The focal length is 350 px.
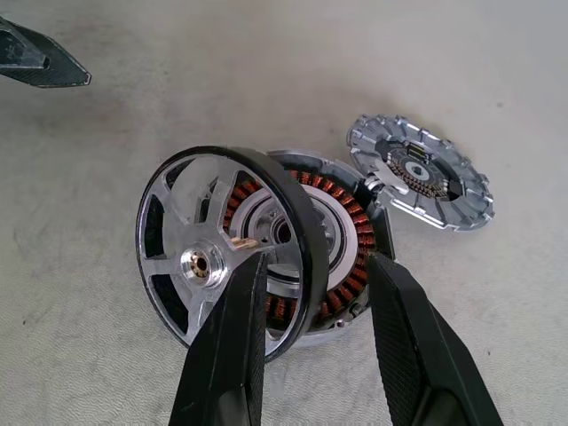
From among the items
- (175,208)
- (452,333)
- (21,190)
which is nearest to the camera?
(452,333)

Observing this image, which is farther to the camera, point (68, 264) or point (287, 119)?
point (287, 119)

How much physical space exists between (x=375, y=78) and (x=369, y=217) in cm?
14.3

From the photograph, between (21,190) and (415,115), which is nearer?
(21,190)

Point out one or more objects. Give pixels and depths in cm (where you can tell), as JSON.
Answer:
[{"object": "lid", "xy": [417, 173], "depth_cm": 20.3}, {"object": "motor housing", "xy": [328, 244]}]

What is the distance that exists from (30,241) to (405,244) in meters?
0.194

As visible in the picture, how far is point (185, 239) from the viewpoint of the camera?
0.113 metres

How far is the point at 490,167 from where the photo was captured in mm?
233

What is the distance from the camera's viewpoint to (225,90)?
0.782 ft

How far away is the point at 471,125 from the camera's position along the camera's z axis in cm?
25.3

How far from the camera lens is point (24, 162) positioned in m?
0.195

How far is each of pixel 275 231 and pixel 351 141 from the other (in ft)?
0.227

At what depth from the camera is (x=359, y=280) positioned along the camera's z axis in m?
0.157

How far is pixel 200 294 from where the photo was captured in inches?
4.39

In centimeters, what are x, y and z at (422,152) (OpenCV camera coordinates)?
(8.9, -3.7, 21.8)

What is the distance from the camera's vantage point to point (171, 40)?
26.2cm

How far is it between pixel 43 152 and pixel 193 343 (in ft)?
0.616

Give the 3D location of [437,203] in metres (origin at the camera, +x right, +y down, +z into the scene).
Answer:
(0.082, -0.004, 0.182)
